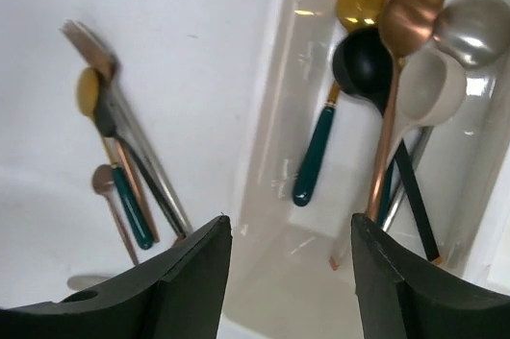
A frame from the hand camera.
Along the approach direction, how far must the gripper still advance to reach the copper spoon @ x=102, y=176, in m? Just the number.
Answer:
0.157
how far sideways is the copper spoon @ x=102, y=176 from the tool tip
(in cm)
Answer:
19.3 to the left
